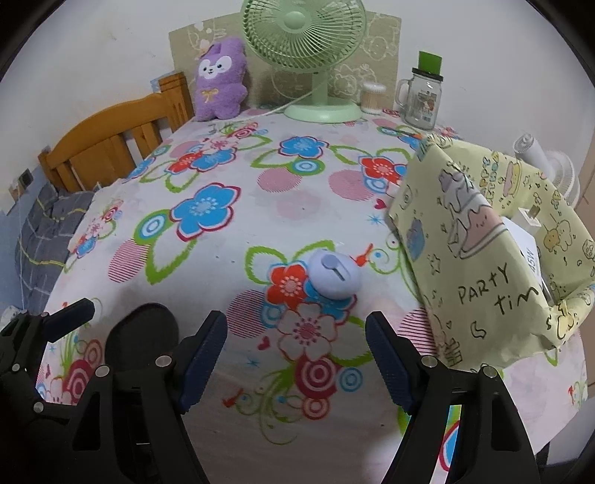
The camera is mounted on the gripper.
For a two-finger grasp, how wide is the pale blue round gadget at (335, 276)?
My estimate is 4.1 centimetres.
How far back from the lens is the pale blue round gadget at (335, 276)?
About 16.6 centimetres from the camera.
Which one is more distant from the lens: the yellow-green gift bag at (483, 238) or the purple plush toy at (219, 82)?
The purple plush toy is further away.
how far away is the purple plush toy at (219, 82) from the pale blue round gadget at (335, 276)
~49.7 centimetres
